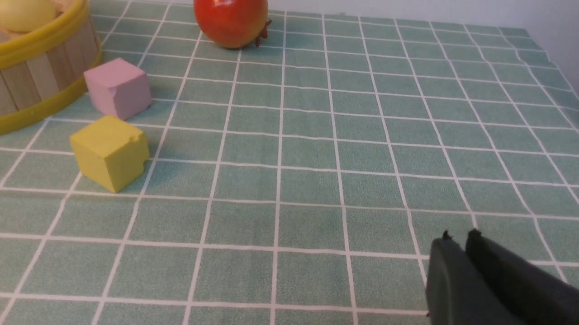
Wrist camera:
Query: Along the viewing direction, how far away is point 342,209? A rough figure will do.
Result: That's 30 centimetres.
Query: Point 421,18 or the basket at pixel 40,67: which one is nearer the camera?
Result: It's the basket at pixel 40,67.
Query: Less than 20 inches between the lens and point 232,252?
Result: Yes
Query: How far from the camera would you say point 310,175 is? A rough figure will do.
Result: Its depth is about 32 centimetres.
